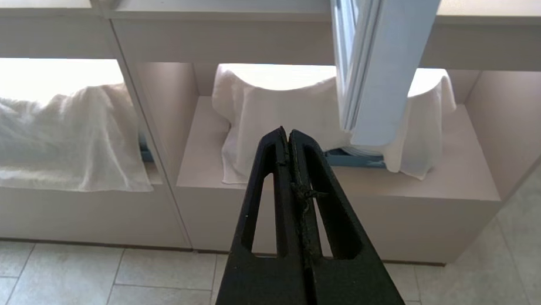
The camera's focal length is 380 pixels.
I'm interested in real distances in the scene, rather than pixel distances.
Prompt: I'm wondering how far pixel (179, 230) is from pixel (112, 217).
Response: 20.2 cm

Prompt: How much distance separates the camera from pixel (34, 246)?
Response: 130.0 cm

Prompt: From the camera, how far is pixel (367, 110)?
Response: 34.7 cm

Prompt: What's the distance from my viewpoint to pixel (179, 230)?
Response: 117.0 cm

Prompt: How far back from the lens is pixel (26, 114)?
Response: 94.0 cm

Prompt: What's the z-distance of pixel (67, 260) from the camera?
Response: 126.9 cm

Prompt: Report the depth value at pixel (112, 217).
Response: 113.2 cm

